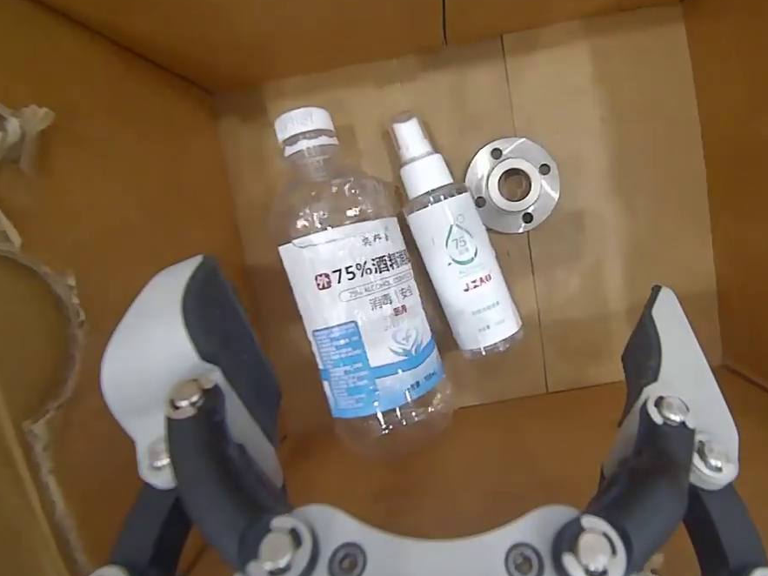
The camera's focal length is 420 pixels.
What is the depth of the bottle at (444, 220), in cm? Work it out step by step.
Real size ~ 13.8 cm
Edges: (403, 117), (497, 352)
Size in pixels = sqrt((497 - 403)**2 + (352 - 117)**2) = 253 px
Depth = focal length * real size / size in pixels = 420 * 13.8 / 253 = 22.9 cm
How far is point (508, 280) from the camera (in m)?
0.254
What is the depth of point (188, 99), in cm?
22.6
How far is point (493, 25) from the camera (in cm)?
23.0
